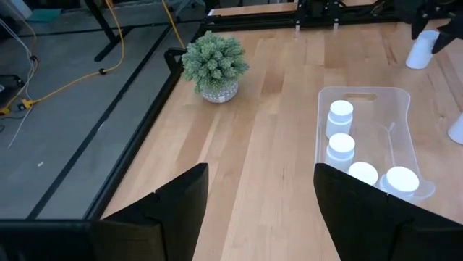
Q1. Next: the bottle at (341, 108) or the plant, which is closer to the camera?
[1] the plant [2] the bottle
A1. 2

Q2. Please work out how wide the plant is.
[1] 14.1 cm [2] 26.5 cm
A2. 1

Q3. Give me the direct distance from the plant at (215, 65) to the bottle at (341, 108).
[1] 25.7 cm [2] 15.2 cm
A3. 1

